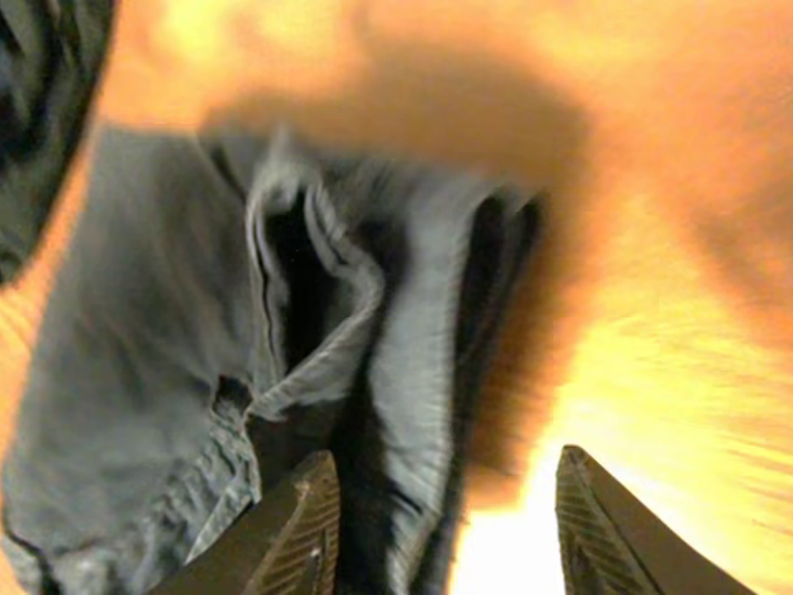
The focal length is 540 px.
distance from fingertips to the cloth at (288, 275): 87 mm.
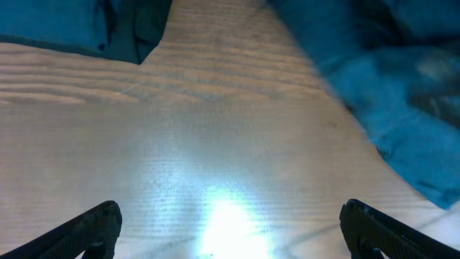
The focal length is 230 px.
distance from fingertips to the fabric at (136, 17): 230 mm.
